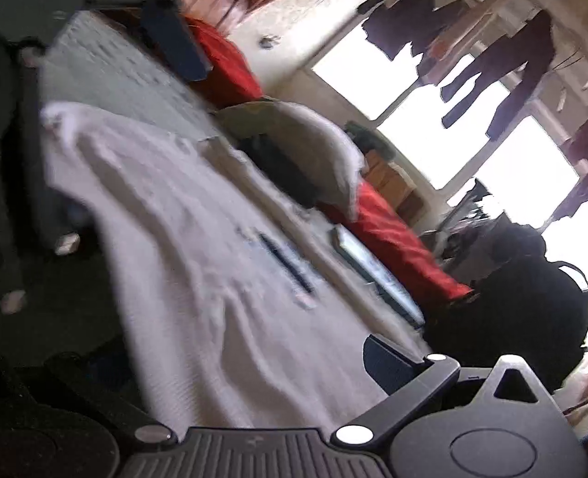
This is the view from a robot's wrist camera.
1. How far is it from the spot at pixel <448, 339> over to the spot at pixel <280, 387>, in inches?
26.5 in
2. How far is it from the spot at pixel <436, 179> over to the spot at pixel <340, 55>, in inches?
52.9 in
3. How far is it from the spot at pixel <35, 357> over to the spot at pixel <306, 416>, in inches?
5.9 in
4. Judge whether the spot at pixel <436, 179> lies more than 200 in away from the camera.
no
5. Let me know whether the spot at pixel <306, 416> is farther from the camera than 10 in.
no
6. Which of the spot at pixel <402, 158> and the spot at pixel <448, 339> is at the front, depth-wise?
the spot at pixel <448, 339>
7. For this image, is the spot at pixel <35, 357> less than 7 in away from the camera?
yes
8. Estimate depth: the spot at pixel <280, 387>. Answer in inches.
7.2 in
